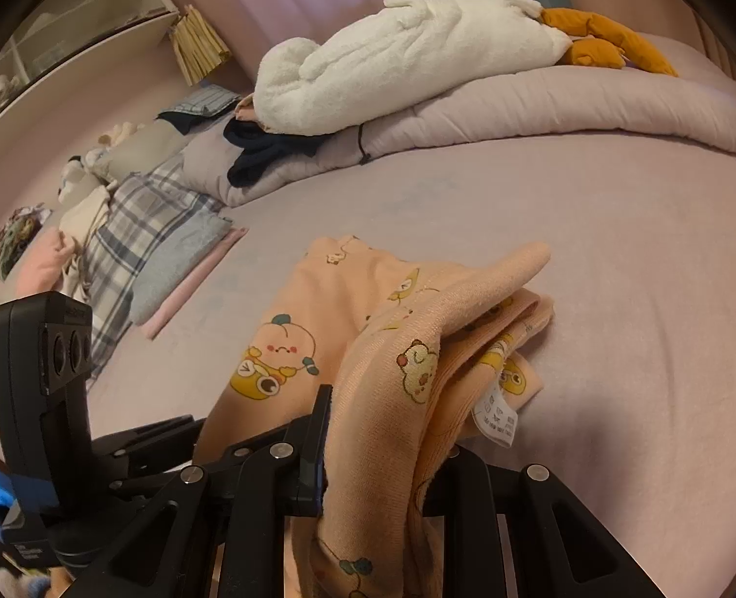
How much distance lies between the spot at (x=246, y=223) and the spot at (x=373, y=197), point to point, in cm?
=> 30.6 centimeters
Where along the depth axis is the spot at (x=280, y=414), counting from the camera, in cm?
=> 13.7 centimeters
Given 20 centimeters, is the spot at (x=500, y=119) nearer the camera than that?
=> No
